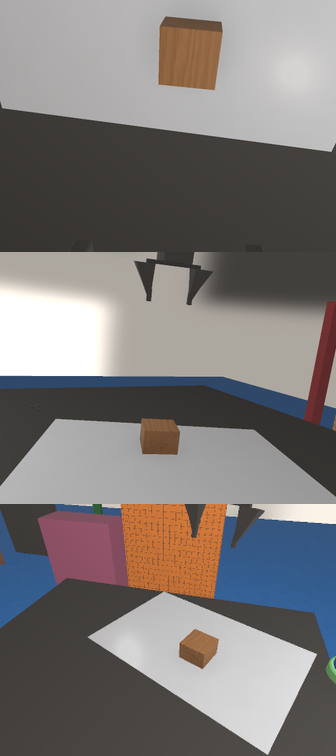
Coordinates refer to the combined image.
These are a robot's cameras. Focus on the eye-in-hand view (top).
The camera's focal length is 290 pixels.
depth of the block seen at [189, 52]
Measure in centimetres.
29.8 centimetres.
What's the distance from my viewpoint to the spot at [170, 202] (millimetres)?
The depth is 483 millimetres.
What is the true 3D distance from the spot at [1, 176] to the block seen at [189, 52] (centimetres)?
Approximately 38.8 centimetres.
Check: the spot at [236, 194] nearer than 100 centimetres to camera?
Yes.
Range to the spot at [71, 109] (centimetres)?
It's 40.6 centimetres away.
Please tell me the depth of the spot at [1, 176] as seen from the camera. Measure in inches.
Maybe 19.5 inches.
